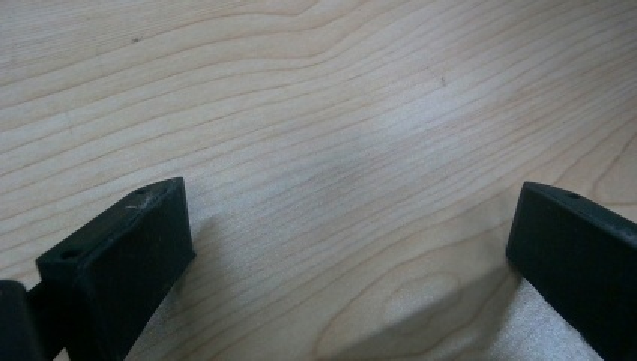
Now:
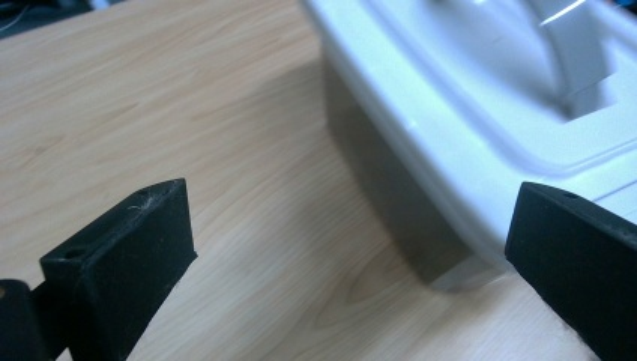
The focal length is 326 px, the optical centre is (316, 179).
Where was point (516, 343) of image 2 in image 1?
out of view
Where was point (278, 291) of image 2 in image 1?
[499, 129]
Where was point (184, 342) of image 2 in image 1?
[308, 178]
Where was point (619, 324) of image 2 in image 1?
on the gripper
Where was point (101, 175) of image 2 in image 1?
out of view
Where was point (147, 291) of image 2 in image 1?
on the gripper
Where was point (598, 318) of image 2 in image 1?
on the gripper
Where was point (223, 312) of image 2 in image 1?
[387, 142]
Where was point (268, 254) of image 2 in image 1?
[473, 67]
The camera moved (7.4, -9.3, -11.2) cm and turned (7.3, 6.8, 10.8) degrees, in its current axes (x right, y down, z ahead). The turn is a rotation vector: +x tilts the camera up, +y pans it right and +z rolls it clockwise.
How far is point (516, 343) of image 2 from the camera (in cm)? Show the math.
Match in image 1: out of view, so can't triangulate
Depth ~ 21.6 cm
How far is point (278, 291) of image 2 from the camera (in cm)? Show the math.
Match in image 1: (499, 129)
Lens distortion: small
Without the rotation = (499, 129) rotated by (-7.3, -6.8, -10.8) degrees = (441, 145)
Parallax in x = 441 - 278 = 163 px
Pixels from centre = 441 - 316 = 125 px
Depth = (focal length * move right - pixels from centre * move ahead) / parallax = (326 * 7.4 - 125 * (-11.2)) / 163 = (2412.4 - (-1400)) / 163 = 3812.4 / 163 = 23.4 cm
